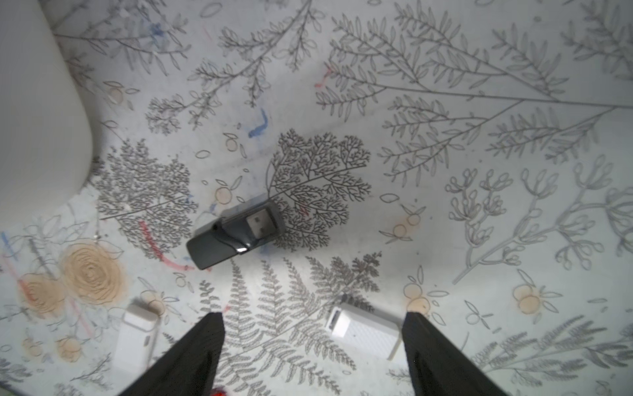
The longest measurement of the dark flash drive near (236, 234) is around 5.4 cm.
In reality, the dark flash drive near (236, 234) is 2.1 cm wide.
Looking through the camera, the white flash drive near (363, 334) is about 12.9 cm away.
